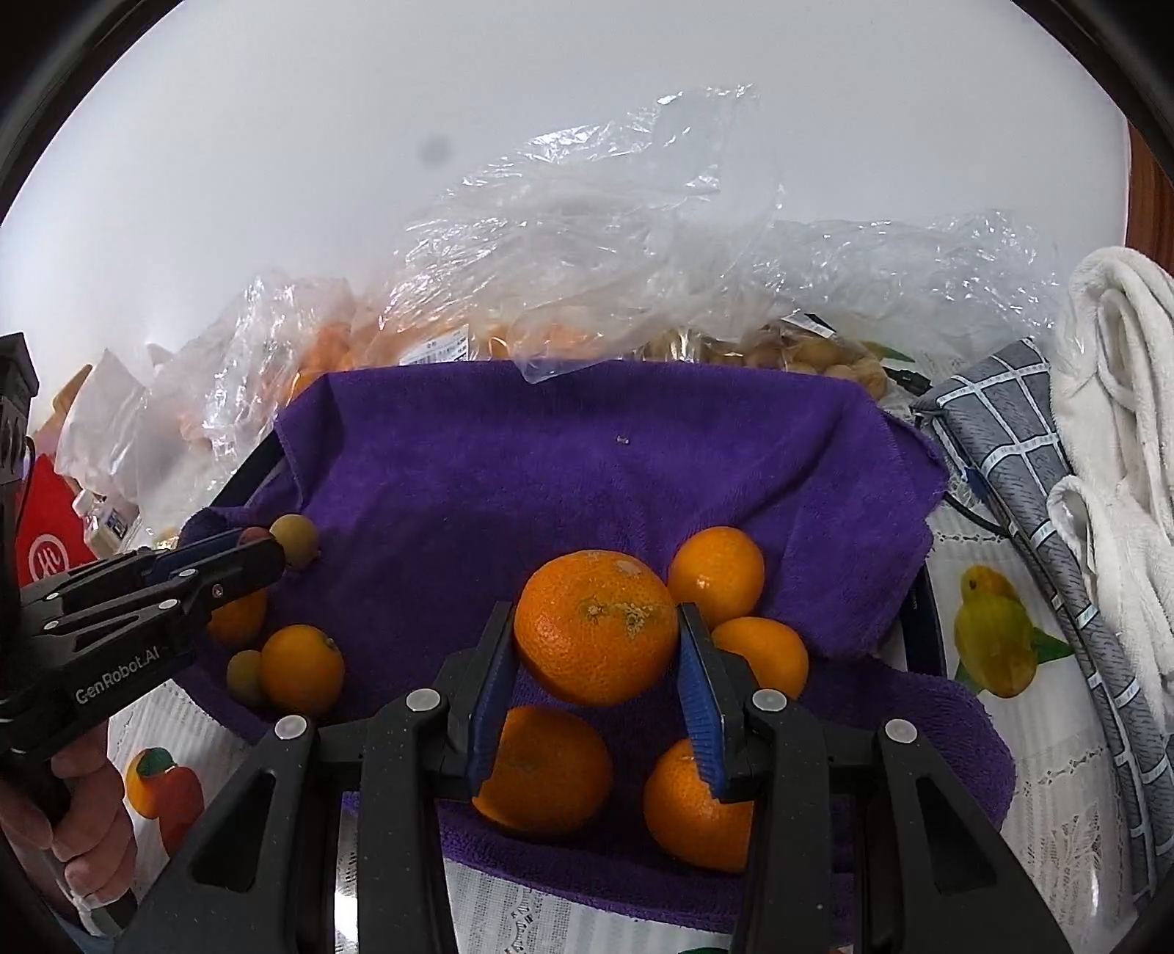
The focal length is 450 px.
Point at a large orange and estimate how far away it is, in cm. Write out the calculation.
Location: (596, 628)
Endpoints: (530, 669), (664, 583)
Size in the image = sqrt((664 - 530)^2 + (669 - 583)^2) = 159 px
Actual size ≈ 3.8 cm
Depth = focal length * actual size / size in the image = 450 * 3.8 / 159 = 10.8 cm
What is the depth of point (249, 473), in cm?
21.0
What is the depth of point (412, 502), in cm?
20.8
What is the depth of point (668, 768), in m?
0.093
